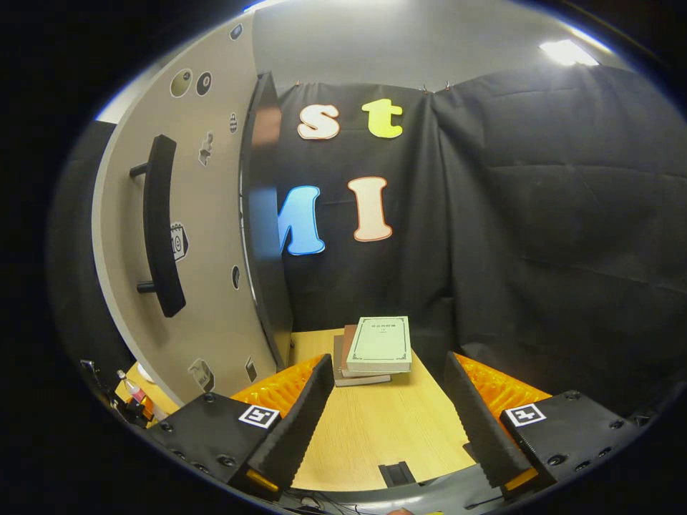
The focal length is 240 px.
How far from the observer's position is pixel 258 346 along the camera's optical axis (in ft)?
1.319

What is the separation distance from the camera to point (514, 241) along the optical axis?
602 millimetres

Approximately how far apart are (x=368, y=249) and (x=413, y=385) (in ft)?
1.928

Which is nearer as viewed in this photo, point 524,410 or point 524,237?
point 524,410

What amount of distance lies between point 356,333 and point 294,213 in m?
0.533

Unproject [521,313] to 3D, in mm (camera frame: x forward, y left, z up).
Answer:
(581, -595, -221)

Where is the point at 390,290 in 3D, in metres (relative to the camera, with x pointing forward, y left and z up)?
(0.919, -0.192, -0.153)

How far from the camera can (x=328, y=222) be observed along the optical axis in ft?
2.856

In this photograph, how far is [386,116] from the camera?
85.2 centimetres

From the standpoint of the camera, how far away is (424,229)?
87.1 centimetres

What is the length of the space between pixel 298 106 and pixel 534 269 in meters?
1.192

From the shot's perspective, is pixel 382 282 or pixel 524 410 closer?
pixel 524 410

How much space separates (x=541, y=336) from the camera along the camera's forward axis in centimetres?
49.7

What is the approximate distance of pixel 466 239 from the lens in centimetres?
73.4

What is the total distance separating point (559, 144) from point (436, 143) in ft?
1.746

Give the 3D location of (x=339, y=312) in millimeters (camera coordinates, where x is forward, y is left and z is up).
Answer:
(901, 21, -250)

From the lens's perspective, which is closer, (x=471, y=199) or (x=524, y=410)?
(x=524, y=410)

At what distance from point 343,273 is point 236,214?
567mm

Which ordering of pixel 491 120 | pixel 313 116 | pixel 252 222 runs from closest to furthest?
pixel 252 222, pixel 491 120, pixel 313 116

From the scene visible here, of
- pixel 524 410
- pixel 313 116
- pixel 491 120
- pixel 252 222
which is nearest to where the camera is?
pixel 524 410

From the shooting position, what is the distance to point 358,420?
392mm

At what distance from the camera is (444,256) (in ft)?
2.754

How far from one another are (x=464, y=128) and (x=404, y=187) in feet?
1.302
